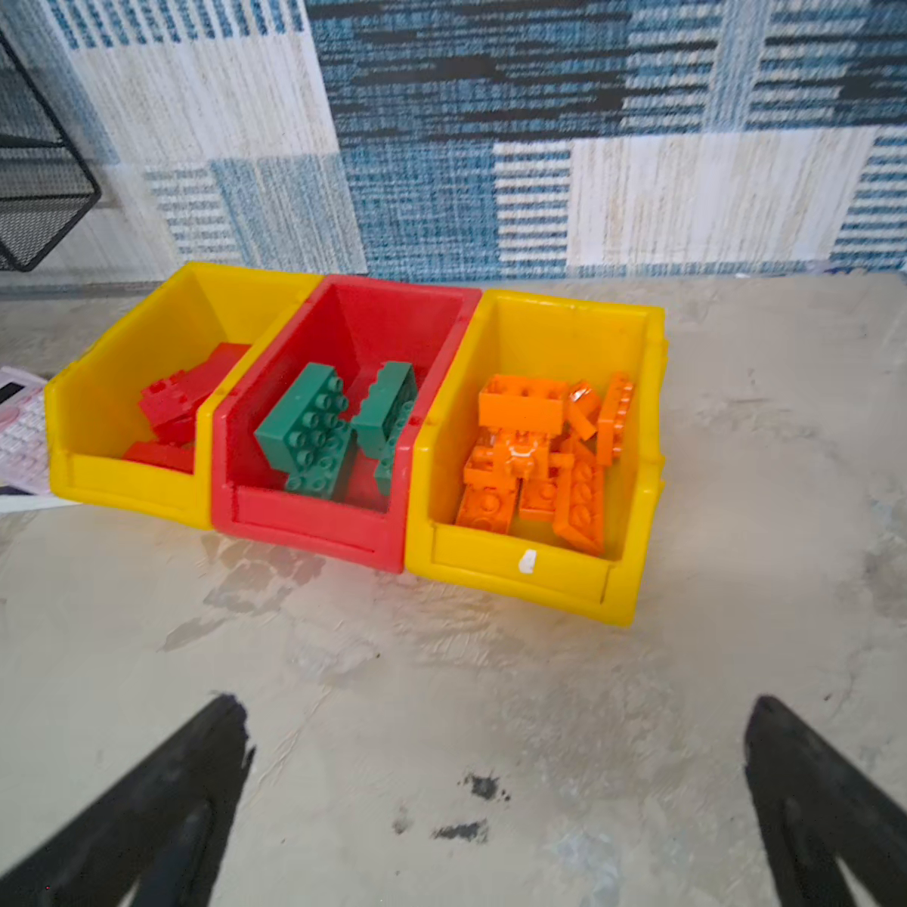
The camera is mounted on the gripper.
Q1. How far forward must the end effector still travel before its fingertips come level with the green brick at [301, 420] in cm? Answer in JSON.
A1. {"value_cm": 22.6}

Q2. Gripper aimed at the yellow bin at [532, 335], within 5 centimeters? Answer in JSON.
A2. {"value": true}

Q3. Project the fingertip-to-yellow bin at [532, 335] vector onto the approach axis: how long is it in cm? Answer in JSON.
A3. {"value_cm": 28.4}

